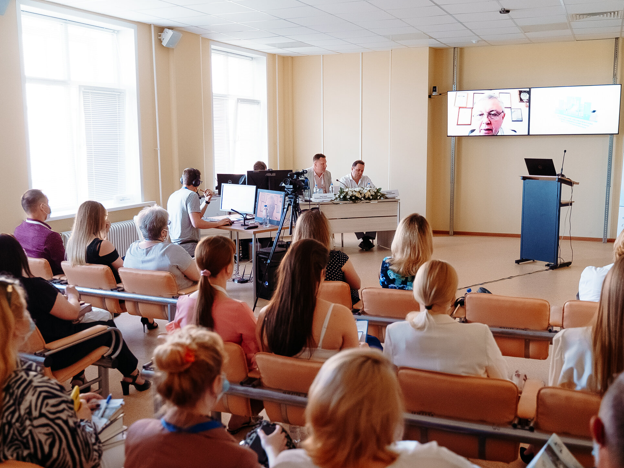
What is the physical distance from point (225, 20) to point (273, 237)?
2729 mm

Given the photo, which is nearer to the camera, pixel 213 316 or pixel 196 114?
pixel 213 316

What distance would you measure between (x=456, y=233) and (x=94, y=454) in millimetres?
9261

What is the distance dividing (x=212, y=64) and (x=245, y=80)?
0.97 meters

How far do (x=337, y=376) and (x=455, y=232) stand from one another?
9551mm

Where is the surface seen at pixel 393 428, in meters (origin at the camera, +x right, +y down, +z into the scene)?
(0.18, 0.42, 1.28)

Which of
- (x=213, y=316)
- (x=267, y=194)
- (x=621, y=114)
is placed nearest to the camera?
(x=213, y=316)

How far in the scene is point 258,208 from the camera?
6.25m

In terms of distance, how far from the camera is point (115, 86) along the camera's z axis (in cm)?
730

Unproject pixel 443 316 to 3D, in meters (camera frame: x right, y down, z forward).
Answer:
(0.51, 0.32, 2.32)

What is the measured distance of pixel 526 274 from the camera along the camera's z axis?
7.14 m

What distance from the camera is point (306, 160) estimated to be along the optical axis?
10915 millimetres

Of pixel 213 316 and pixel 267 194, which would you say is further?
pixel 267 194

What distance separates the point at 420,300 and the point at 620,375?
120cm

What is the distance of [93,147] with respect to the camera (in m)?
7.03

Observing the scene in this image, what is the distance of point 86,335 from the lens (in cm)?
317

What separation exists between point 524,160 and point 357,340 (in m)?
8.17

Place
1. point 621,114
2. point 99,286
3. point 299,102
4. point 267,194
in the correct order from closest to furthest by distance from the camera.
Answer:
point 99,286, point 267,194, point 621,114, point 299,102

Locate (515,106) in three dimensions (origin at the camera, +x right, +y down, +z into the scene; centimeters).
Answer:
(324, -204, 964)

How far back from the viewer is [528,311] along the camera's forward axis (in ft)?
9.99

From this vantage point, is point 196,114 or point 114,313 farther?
point 196,114

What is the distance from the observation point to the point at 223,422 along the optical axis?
130 inches

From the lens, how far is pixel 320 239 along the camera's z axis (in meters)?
3.67
